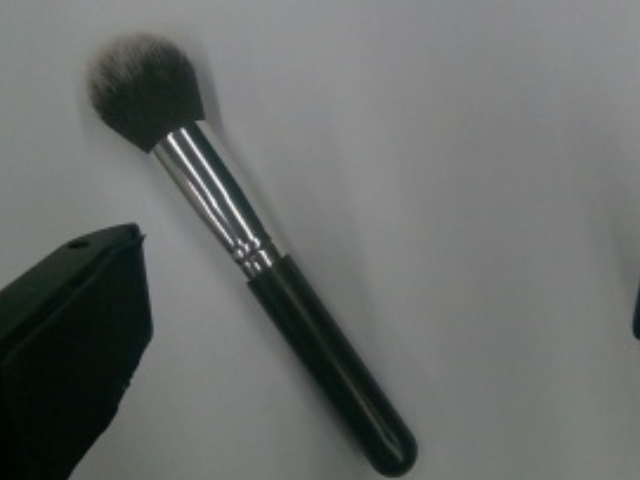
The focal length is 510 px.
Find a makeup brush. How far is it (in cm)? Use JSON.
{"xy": [237, 221], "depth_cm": 16.4}
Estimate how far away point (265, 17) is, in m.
0.179
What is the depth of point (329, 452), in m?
0.173
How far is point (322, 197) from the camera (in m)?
0.177
